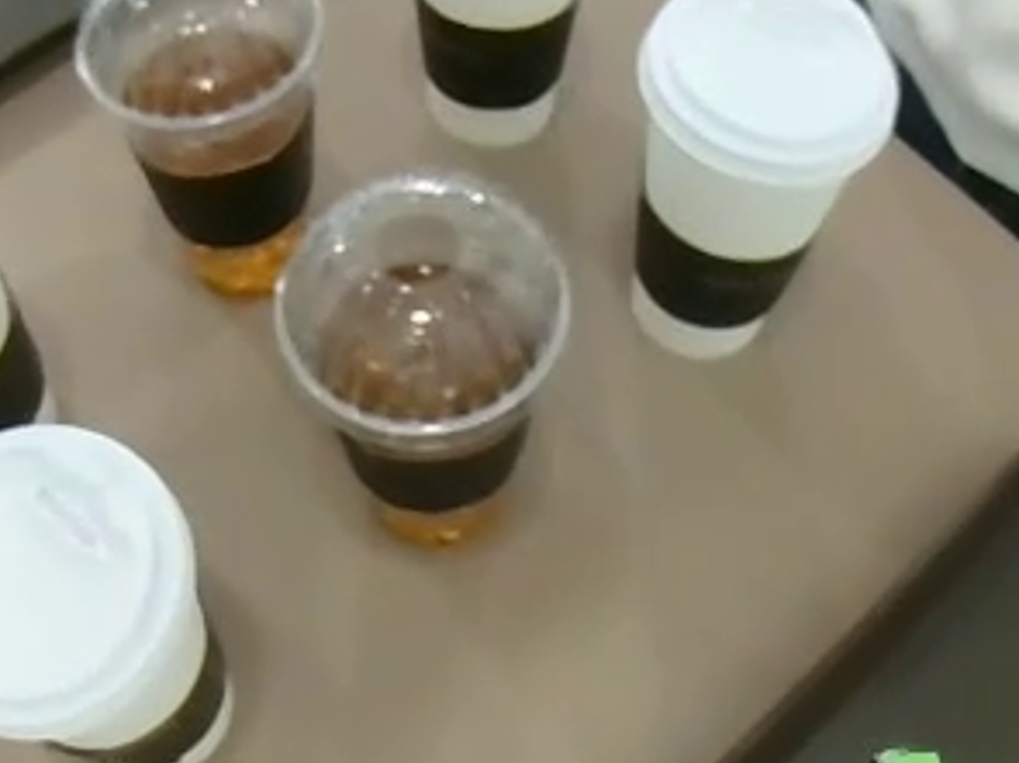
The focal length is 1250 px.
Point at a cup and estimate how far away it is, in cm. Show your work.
Position in the image: (765, 67)
Edge pixels: (647, 159), (861, 166)
Size in the image = √((861 - 647)² + (166 - 159)²) = 214 px
Actual size ≈ 7.6 cm
Distance from the camera = focal length · actual size / size in the image = 1250 · 7.6 / 214 = 44.4 cm
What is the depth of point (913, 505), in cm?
52.2
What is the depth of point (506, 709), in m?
0.477
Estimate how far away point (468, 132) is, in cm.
58.5
